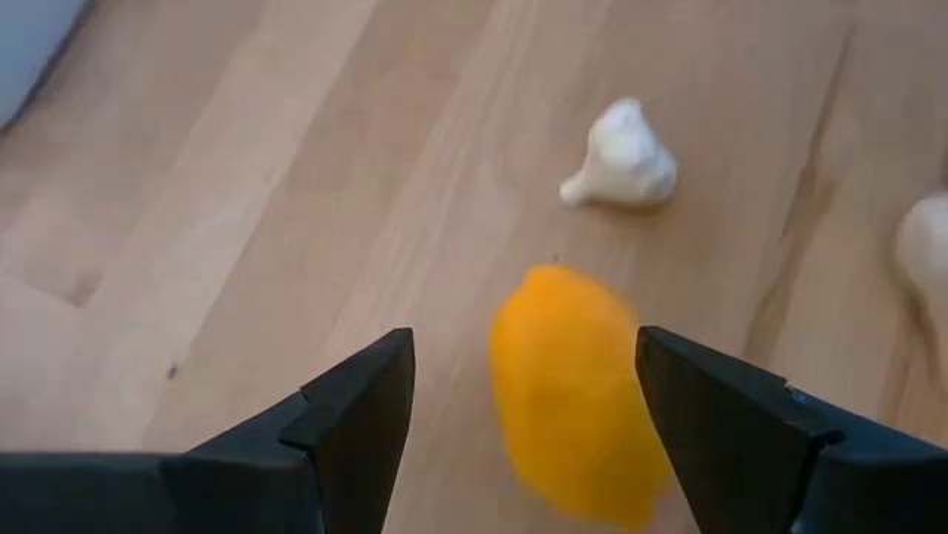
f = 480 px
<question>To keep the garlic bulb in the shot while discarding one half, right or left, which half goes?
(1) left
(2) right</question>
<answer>1</answer>
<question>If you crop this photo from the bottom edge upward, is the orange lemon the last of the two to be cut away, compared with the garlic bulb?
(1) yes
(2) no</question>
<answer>2</answer>
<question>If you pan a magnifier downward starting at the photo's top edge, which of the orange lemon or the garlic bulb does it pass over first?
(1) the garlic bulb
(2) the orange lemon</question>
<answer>1</answer>
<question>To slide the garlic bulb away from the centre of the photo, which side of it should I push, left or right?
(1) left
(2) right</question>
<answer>1</answer>
